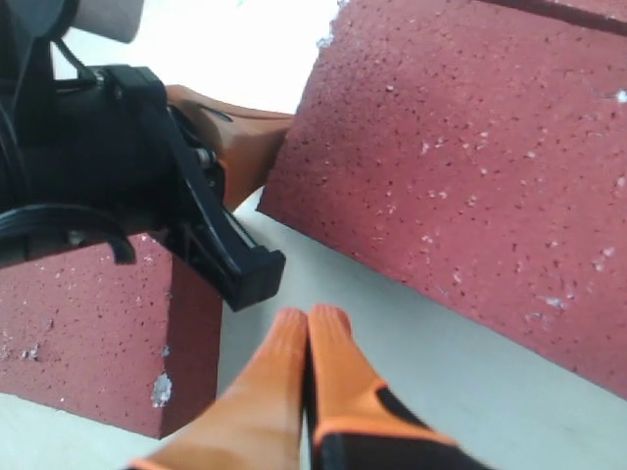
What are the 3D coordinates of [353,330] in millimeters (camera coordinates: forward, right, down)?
(262, 22, 63)

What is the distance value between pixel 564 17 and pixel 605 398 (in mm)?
162

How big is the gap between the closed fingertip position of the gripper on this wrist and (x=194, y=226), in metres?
0.07

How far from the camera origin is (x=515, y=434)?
0.23m

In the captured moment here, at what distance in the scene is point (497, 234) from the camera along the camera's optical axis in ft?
0.61

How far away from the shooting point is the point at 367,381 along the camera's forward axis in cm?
8.3

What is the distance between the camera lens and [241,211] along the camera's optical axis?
293 millimetres

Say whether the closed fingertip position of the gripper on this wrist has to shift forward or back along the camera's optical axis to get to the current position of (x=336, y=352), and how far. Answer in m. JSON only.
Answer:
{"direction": "back", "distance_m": 0.028}

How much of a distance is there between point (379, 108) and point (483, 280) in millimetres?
84

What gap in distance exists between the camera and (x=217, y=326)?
29.2 cm

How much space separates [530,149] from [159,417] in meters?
0.21

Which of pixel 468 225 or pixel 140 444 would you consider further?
pixel 140 444

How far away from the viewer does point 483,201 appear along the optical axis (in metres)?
0.19

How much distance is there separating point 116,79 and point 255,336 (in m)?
0.17

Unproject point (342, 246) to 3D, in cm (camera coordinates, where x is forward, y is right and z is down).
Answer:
(21.2, 1.3, 1.4)

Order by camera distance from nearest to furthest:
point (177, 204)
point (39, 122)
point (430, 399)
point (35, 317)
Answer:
point (39, 122) < point (177, 204) < point (430, 399) < point (35, 317)

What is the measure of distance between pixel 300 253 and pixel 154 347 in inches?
3.59

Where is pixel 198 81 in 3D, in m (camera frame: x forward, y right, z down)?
(0.308, -0.072, -0.084)

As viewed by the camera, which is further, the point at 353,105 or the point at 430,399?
the point at 430,399

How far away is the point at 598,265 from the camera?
0.17 meters

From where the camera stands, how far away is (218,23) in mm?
302

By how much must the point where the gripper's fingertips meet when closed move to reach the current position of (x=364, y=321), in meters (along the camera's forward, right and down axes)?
(0.139, 0.029, 0.026)

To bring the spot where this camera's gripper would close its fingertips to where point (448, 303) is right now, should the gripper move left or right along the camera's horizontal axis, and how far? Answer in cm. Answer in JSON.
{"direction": "right", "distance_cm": 5.5}

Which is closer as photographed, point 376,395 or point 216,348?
point 376,395

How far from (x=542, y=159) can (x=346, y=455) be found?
15.6cm

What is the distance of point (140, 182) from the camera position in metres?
0.17

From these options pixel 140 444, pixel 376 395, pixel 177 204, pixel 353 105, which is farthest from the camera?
pixel 140 444
